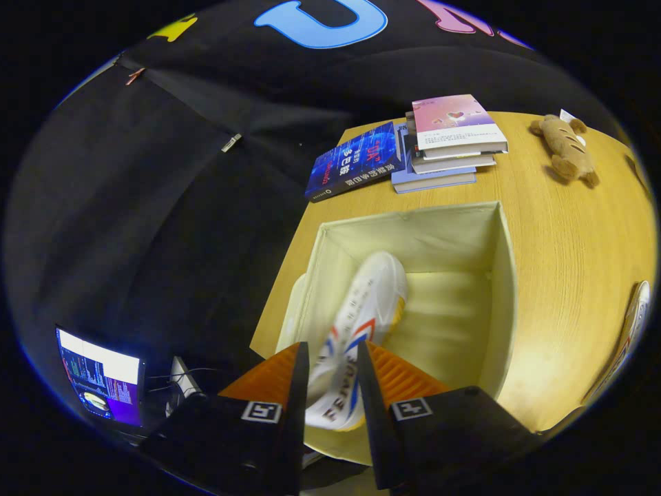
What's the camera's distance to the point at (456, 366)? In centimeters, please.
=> 23.0
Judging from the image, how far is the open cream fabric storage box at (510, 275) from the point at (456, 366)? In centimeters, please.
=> 18.8
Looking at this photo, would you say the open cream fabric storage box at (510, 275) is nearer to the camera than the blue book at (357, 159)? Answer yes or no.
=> yes
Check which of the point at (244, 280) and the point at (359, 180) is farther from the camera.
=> point at (244, 280)
